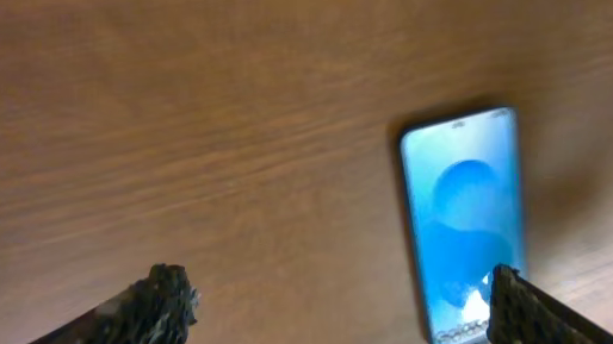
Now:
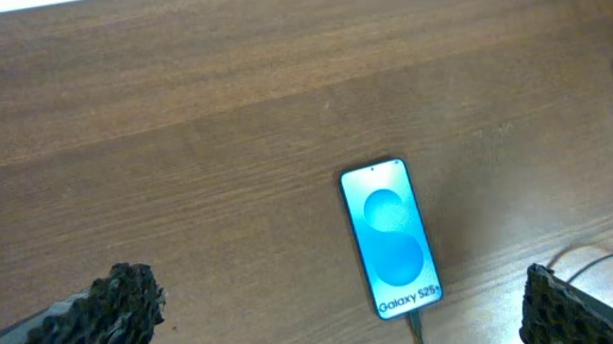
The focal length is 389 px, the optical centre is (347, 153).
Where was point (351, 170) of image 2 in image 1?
[421, 126]
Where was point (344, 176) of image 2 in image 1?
[407, 137]
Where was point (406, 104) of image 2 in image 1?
[528, 0]
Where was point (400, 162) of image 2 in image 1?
[506, 112]
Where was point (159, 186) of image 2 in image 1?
[40, 144]
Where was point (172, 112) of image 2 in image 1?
out of view
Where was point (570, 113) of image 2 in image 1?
out of view
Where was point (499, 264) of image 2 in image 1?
[603, 267]
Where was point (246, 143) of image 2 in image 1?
[223, 60]
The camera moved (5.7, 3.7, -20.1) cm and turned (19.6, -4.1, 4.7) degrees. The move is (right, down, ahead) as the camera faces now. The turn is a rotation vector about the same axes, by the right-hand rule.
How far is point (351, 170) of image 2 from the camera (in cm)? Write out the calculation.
Same point in image 1: (421, 126)
Lens distortion: small
With the camera's turn undone = (421, 126) rotated by (-19.6, 4.1, -4.7) degrees = (457, 255)
Disparity in x = 457 − 351 = 106 px
Pixels from centre = 457 − 347 = 110 px
Depth = (focal length × move right − pixels from centre × move ahead) / disparity = (389 × 5.7 − 110 × (-20.1)) / 106 = (2217.3 − (-2211)) / 106 = 4428.3 / 106 = 41.8 cm
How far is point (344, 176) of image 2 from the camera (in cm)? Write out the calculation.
Same point in image 1: (407, 137)
Lens distortion: small
With the camera's turn undone = (407, 137) rotated by (-19.6, 4.1, -4.7) degrees = (444, 268)
Disparity in x = 444 − 344 = 100 px
Pixels from centre = 444 − 347 = 97 px
Depth = (focal length × move right − pixels from centre × move ahead) / disparity = (389 × 5.7 − 97 × (-20.1)) / 100 = (2217.3 − (-1949.7)) / 100 = 4167 / 100 = 41.7 cm
